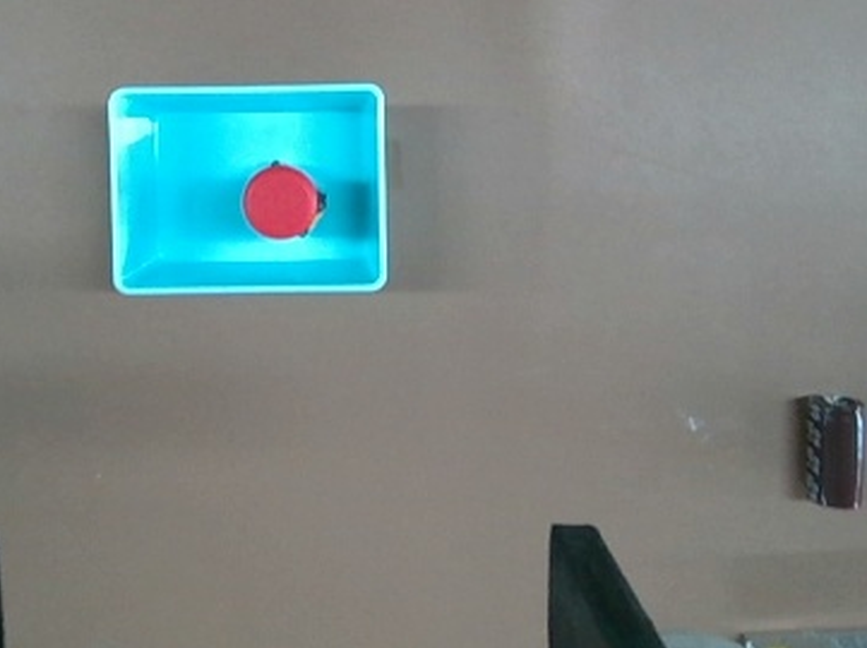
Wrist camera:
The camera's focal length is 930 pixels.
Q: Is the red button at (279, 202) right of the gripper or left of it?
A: left
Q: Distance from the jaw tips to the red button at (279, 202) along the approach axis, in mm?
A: 319
